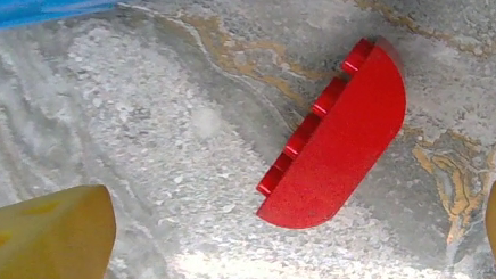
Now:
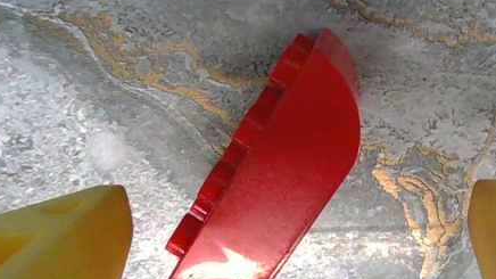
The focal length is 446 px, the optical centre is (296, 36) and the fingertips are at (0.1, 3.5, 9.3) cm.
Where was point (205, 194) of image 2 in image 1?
[290, 148]
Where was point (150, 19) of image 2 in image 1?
[249, 24]
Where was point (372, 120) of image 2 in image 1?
[414, 109]
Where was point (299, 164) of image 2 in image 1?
[356, 140]
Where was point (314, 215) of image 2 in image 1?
[364, 176]
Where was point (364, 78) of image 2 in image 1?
[409, 76]
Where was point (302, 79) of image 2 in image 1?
[362, 74]
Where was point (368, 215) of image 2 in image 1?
[407, 186]
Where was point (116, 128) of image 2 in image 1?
[215, 105]
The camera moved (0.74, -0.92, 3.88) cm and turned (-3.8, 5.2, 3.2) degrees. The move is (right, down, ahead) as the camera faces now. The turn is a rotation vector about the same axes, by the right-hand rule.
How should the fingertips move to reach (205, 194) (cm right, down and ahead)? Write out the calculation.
In image 1: (290, 148)
Lens distortion: small
Corrected for the turn = (290, 148) rotated by (3.8, -5.2, -3.2) degrees = (255, 119)
Parallax in y = 119 - 194 = -75 px
Pixels from centre = 119 - 36 = 83 px
Depth = (focal length × move down - pixels from centre × move ahead) / parallax = (446 × (-0.92) - 83 × 3.88) / (-75) = (-410.32 - 322.04) / (-75) = -732.36 / (-75) = 9.8 cm
Right of the camera = (x - centre x) × depth / focal length = (205 - 296) × 9.8 / 446 = -2.0 cm
Down from the camera = (y - centre y) × depth / focal length = (194 - 36) × 9.8 / 446 = 3.5 cm
Offset = (right, down, depth) - fingertips = (-2.0, 3.5, 9.8) - (0.1, 3.5, 9.3) = (-2.1, 0.0, 0.5) cm
If I closed now, would that point be between the fingertips? maybe
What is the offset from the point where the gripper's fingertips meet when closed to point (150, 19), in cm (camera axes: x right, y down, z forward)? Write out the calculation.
In image 1: (249, 24)
Lens distortion: small
Corrected for the turn = (249, 24) rotated by (3.8, -5.2, -3.2) degrees = (206, -2)
Parallax in x = 206 - 150 = 56 px
Pixels from centre = 206 - 296 = -90 px
Depth = (focal length × move right - pixels from centre × move ahead) / parallax = (446 × 0.74 - (-90) × 3.88) / 56 = (330.04 - (-349.2)) / 56 = 679.24 / 56 = 12.1 cm
Right of the camera = (x - centre x) × depth / focal length = (150 - 296) × 12.1 / 446 = -4.0 cm
Down from the camera = (y - centre y) × depth / focal length = (19 - 36) × 12.1 / 446 = -0.5 cm
Offset = (right, down, depth) - fingertips = (-4.0, -0.5, 12.1) - (0.1, 3.5, 9.3) = (-4.1, -4.0, 2.8) cm
If I closed now, would that point be between the fingertips? no
